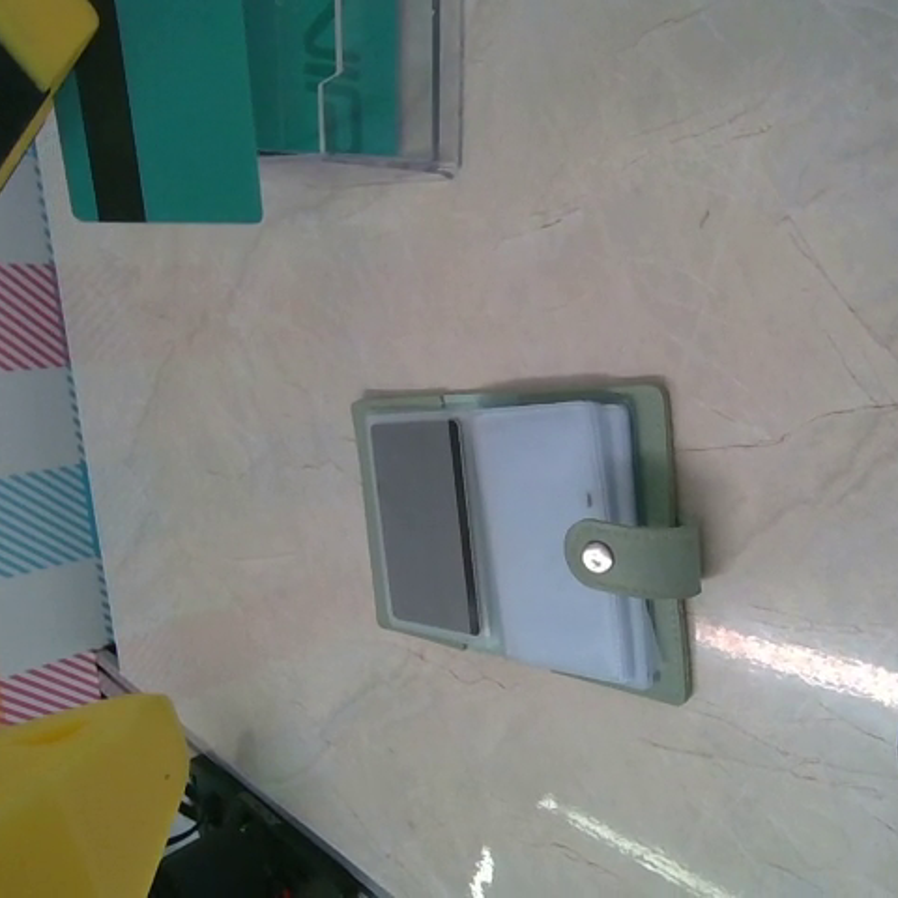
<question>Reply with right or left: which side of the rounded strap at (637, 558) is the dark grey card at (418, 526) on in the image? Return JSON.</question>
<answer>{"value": "left"}</answer>
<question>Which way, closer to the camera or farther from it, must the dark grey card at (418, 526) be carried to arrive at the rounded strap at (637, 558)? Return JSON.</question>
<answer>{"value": "closer"}</answer>
